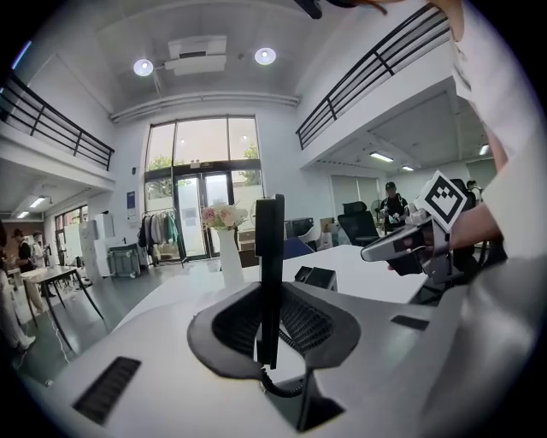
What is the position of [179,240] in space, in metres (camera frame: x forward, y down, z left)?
(3.095, 0.573, 2.489)

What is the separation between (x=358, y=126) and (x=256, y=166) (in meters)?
2.855

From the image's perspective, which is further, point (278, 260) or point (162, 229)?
point (162, 229)

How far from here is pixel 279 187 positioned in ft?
12.228

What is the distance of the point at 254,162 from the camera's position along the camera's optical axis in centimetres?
376.1

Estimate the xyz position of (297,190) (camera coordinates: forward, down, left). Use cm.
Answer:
(389.0, -91.6, -83.3)

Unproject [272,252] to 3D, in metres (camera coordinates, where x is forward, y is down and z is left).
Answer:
(0.102, 0.026, -0.001)

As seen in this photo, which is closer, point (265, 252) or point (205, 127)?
point (265, 252)

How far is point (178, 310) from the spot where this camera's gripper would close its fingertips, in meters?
0.475

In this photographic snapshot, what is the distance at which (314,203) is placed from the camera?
4.040 meters

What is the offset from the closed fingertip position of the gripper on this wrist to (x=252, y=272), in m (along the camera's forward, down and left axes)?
(0.529, 0.219, 0.103)

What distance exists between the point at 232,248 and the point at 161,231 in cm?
320.4

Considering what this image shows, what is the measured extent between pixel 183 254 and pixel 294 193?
367.0cm

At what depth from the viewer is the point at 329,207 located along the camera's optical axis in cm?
421.5

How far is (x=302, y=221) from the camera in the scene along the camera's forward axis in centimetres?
310.9

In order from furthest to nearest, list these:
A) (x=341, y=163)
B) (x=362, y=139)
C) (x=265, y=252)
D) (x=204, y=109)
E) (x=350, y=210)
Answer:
(x=341, y=163)
(x=204, y=109)
(x=362, y=139)
(x=350, y=210)
(x=265, y=252)

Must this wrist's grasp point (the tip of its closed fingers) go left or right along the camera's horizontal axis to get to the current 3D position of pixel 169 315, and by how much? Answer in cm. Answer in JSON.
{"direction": "left", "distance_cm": 34.4}

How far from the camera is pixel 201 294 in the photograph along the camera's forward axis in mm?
447

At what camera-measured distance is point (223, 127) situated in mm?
3531

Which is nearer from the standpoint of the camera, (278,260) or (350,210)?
(278,260)

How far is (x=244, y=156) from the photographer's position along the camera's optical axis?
3695 millimetres

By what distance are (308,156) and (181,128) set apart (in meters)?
4.109

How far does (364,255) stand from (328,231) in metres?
4.123

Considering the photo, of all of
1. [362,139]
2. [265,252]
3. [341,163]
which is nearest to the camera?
[265,252]

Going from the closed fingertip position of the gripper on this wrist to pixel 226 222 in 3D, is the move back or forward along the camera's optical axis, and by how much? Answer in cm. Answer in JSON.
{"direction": "forward", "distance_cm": 34.6}

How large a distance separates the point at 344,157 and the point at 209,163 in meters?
4.291

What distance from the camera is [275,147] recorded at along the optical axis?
372.7 centimetres
